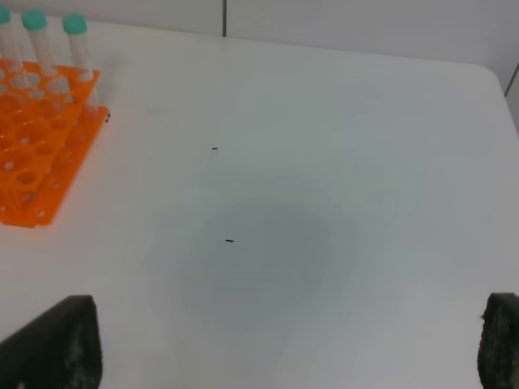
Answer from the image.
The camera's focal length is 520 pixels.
- jaw tips to the cap at <32, 19> forward along the approach axis (meters): 0.396
- lateral and vertical TCP move to the cap at <32, 19> (meters): 0.204 to the left / 0.041 up
- distance camera to the test tube rack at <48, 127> (meters): 0.476
- left/right shift for the test tube rack (meters): 0.197 to the left
